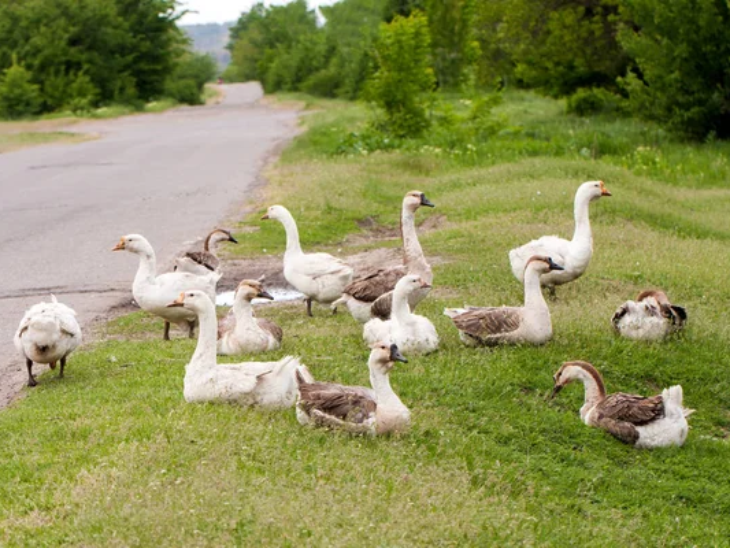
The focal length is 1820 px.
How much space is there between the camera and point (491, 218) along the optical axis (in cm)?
2799

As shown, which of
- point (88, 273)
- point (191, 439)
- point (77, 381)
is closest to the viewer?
point (191, 439)

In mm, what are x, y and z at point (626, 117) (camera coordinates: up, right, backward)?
(5060, 8440, -58744)

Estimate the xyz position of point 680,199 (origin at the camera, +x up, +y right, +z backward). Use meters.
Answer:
(1.39, 5.86, -33.89)

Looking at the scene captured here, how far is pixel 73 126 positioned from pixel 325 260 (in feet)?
176

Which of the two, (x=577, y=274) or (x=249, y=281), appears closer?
(x=249, y=281)

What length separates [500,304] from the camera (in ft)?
62.4

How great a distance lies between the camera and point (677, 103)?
45897 millimetres

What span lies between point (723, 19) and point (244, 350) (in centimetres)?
3150

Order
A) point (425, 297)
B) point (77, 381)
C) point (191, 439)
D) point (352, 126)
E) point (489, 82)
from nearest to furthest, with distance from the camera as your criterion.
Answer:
point (191, 439) < point (77, 381) < point (425, 297) < point (352, 126) < point (489, 82)

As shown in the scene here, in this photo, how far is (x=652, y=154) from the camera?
42.6 meters

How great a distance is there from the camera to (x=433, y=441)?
12.2 m

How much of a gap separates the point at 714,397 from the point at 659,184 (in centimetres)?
2184

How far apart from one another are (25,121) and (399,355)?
215ft

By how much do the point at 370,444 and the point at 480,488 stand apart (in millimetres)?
1055

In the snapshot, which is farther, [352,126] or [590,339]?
[352,126]

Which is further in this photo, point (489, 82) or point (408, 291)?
point (489, 82)

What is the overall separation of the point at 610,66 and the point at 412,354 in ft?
141

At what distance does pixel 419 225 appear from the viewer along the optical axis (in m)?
29.6

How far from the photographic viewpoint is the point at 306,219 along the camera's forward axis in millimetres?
29294

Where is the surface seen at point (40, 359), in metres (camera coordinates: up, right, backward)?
(-0.68, -2.57, -14.46)

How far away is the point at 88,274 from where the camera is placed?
22977 millimetres

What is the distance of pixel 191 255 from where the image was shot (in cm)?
1963
